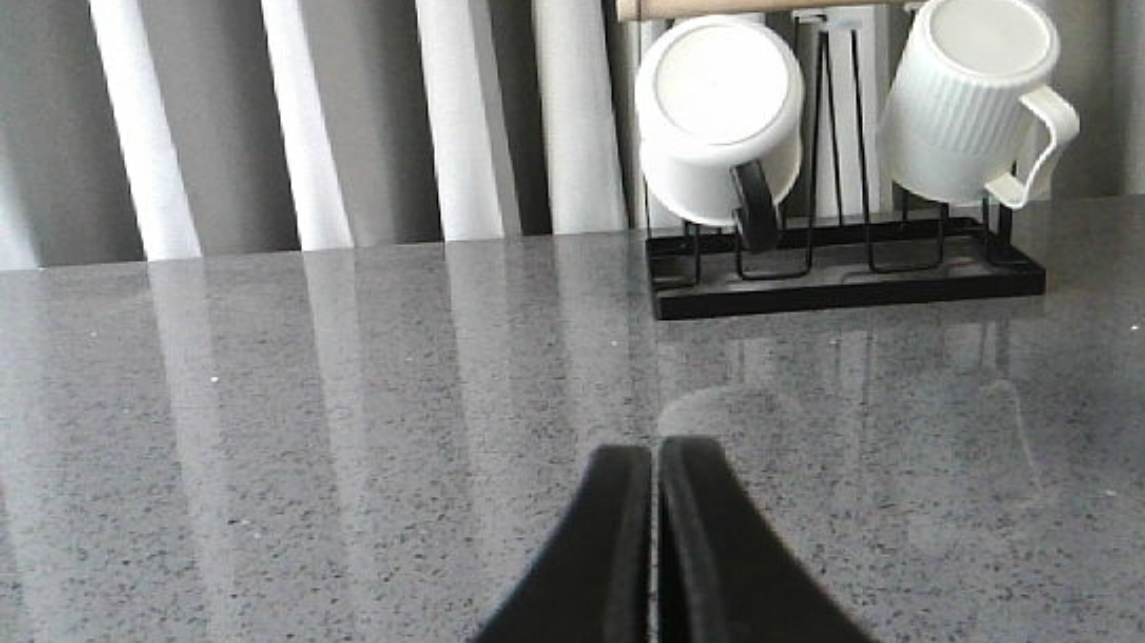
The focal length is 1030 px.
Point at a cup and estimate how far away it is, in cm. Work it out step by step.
Position in the image: (966, 100)
Opposite edges: (896, 71), (1076, 131)
Span in pixels = sqrt((1076 - 896)**2 + (131 - 71)**2) = 190 px
Actual span ~ 10.1 cm
Depth = focal length * actual span / span in pixels = 1030 * 10.1 / 190 = 54.8 cm
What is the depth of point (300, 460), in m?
0.450
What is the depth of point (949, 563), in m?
0.348
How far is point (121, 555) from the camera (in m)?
0.386
